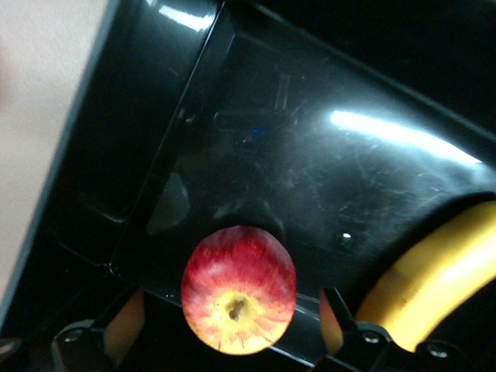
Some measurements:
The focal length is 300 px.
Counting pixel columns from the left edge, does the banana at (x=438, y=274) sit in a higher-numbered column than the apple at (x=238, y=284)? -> yes
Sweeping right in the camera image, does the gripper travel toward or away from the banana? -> toward
